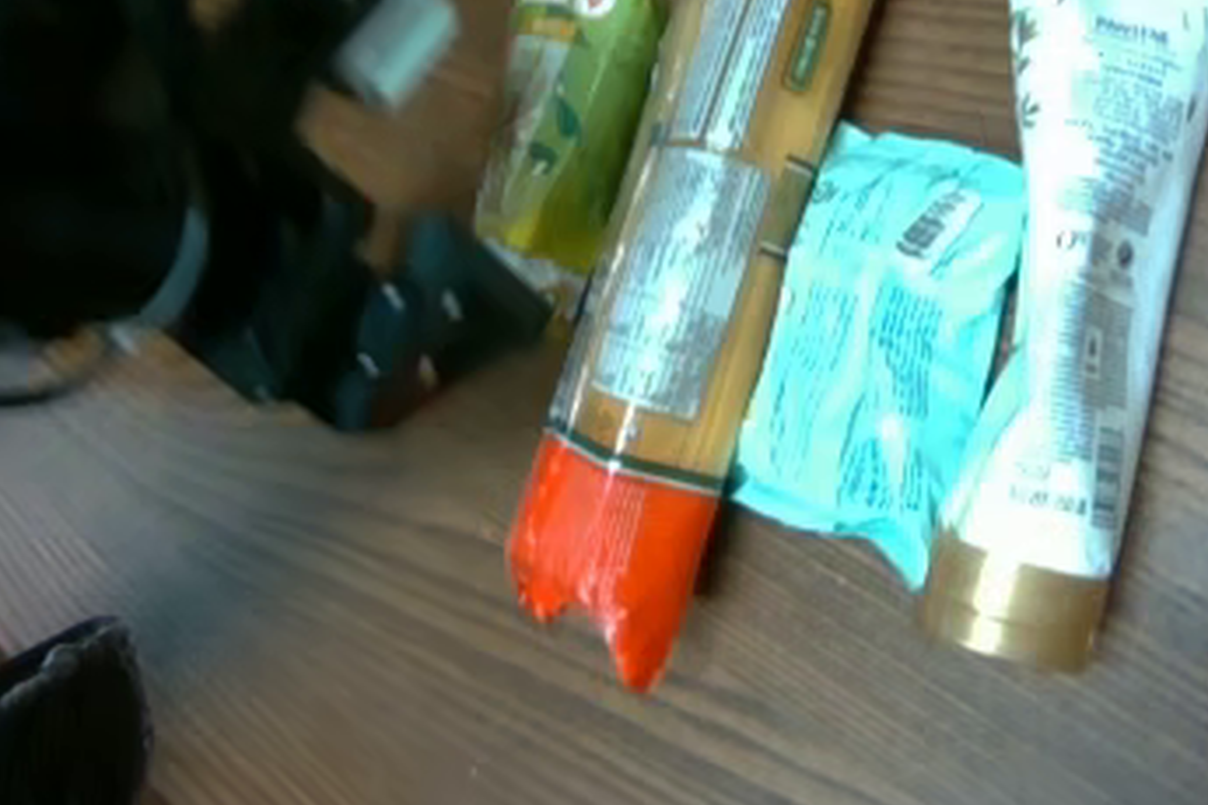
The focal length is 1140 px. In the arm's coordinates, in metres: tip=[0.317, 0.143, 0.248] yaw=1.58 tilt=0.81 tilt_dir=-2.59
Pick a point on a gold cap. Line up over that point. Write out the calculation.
Gold cap: pixel (1006, 607)
Where the gripper would land: (1132, 588)
Gap right in the picture: about -0.024 m
Gap up in the picture: about -0.003 m
Picture right, in the arm's axes = (cos(yaw), sin(yaw)) = (cos(1.58), sin(1.58)) = (-0.009, 1.000)
Picture up, in the arm's axes = (-sin(yaw), cos(yaw)) = (-1.000, -0.009)
Move = gap right * picture right + gap up * picture up = -0.024 * (-0.009, 1.000) + (-0.003) * (-1.000, -0.009) = (0.003, -0.024) m
Target = tip + move = (0.317, 0.143) + (0.003, -0.024) = (0.320, 0.119) m
Distance to move = sqrt(0.003^2 + (-0.024)^2) = 0.024 m
Already lined up (within 0.02 m)? 0.024 >= 0.02, so no
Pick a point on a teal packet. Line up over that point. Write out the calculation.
Teal packet: pixel (915, 222)
Where the gripper would land: (1132, 588)
Gap right in the picture: about -0.048 m
Gap up in the picture: about 0.105 m
Picture right, in the arm's axes = (cos(yaw), sin(yaw)) = (cos(1.58), sin(1.58)) = (-0.009, 1.000)
Picture up, in the arm's axes = (-sin(yaw), cos(yaw)) = (-1.000, -0.009)
Move = gap right * picture right + gap up * picture up = -0.048 * (-0.009, 1.000) + 0.105 * (-1.000, -0.009) = (-0.105, -0.049) m
Target = tip + move = (0.317, 0.143) + (-0.105, -0.049) = (0.212, 0.094) m
Distance to move = sqrt((-0.105)^2 + (-0.049)^2) = 0.116 m
Already lined up (within 0.02 m)? 0.116 >= 0.02, so no
